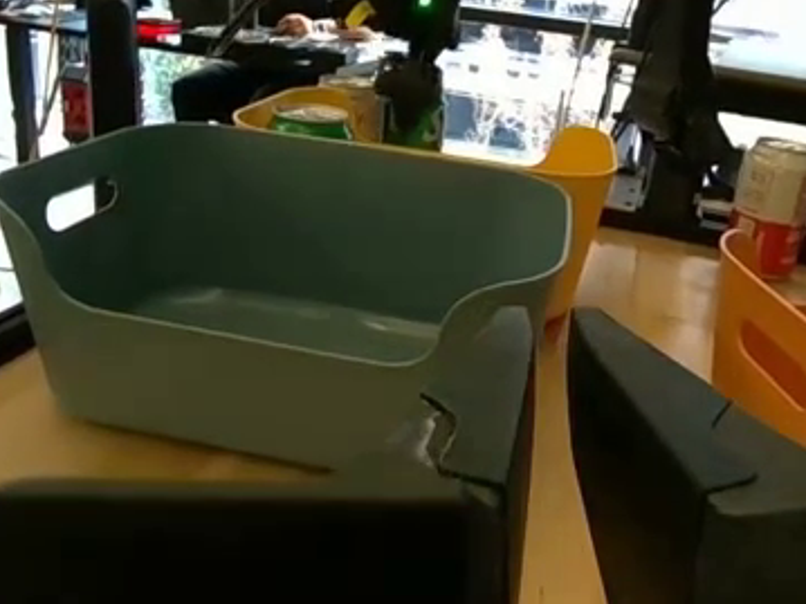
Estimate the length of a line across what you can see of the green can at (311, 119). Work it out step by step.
True size ~ 5.3 cm
Endpoints: (274, 114), (349, 125)
Size in pixels = sqrt((349 - 274)**2 + (125 - 114)**2) = 76 px
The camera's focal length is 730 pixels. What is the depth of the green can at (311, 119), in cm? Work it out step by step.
Depth = focal length * true size / size in pixels = 730 * 5.3 / 76 = 50.9 cm
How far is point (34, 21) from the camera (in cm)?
259.9
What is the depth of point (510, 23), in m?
3.24
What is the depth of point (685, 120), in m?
0.71
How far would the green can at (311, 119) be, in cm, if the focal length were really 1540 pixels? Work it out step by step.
Depth = focal length * true size / size in pixels = 1540 * 5.3 / 76 = 107.4 cm
